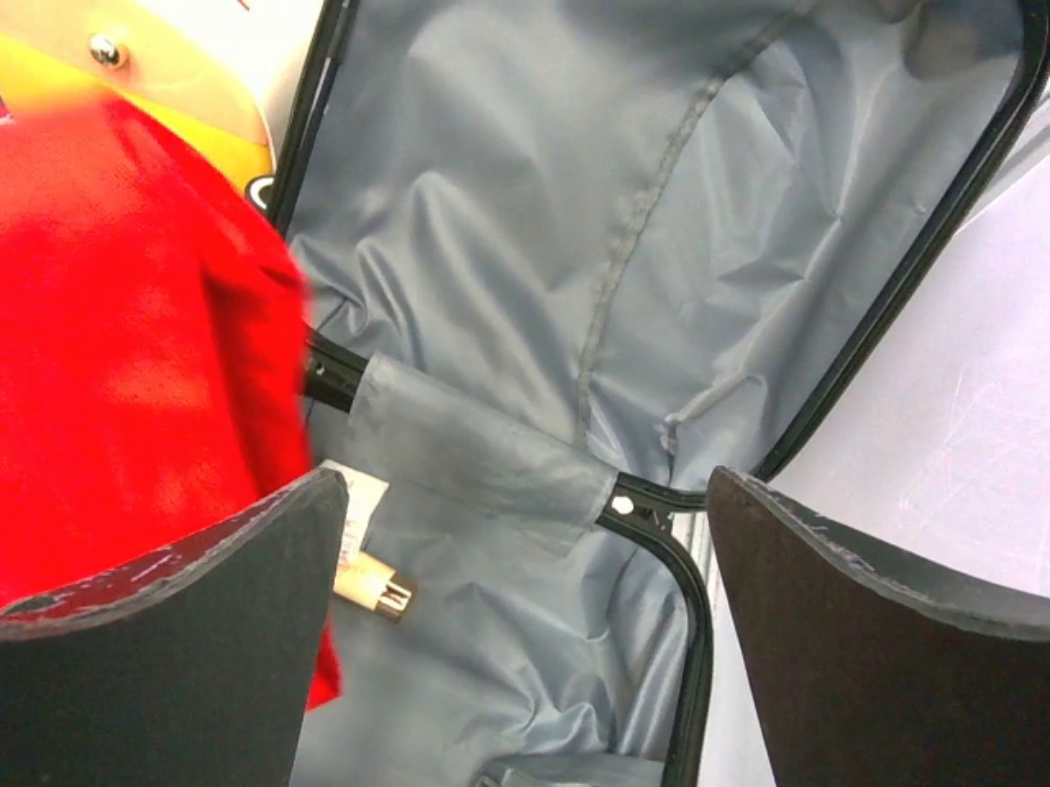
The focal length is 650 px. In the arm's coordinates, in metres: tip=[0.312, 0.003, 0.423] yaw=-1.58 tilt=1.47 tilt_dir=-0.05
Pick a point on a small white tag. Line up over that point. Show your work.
Small white tag: at (366, 491)
Spot straight below the gripper: (356, 720)
Gap right in the image ≈ -0.018 m
Gap up in the image ≈ 0.156 m
Image right, in the arm's axes = (cos(yaw), sin(yaw)) = (cos(-1.58), sin(-1.58)) = (-0.009, -1.000)
Image up, in the arm's axes = (-sin(yaw), cos(yaw)) = (1.000, -0.009)
Move = gap right · image right + gap up · image up = -0.018 · (-0.009, -1.000) + 0.156 · (1.000, -0.009) = (0.156, 0.017) m
Goal = tip + move = (0.312, 0.003) + (0.156, 0.017) = (0.468, 0.020) m
Distance to move = √(0.156² + 0.017²) = 0.157 m
Lined up already (within 0.02 m)? 0.157 ≥ 0.02, so no
